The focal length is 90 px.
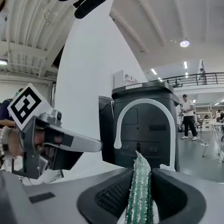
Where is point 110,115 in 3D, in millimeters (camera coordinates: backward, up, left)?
(-1093, -42, 22)

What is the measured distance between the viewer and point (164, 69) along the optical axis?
4.84m

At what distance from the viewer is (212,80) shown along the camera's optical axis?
3.14 m

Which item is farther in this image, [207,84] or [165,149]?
[207,84]

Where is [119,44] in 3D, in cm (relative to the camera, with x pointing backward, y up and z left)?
(-248.1, 197.2, -9.2)

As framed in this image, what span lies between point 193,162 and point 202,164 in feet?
0.60

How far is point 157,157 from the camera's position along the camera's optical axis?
54.5 centimetres

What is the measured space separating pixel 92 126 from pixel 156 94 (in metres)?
0.49

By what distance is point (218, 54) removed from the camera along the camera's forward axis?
2498 millimetres

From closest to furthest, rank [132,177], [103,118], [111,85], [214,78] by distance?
[132,177] < [103,118] < [111,85] < [214,78]

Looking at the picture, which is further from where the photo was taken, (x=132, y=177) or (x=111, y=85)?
(x=111, y=85)

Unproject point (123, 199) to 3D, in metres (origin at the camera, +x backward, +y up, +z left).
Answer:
(-0.069, -0.085, -0.004)

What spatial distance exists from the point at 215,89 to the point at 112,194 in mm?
6395

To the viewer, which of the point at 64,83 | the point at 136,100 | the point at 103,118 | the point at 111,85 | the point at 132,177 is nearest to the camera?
the point at 132,177

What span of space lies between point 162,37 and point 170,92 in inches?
217.81

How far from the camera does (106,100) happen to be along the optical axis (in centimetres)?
112.3

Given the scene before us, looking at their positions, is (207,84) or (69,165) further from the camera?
(207,84)

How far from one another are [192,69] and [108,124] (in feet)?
20.13

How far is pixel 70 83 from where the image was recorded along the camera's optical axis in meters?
0.53

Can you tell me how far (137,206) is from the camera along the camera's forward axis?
5.4 centimetres

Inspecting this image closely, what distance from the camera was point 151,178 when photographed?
0.260 ft

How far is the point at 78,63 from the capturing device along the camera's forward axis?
574 millimetres

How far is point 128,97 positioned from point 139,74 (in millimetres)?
2780
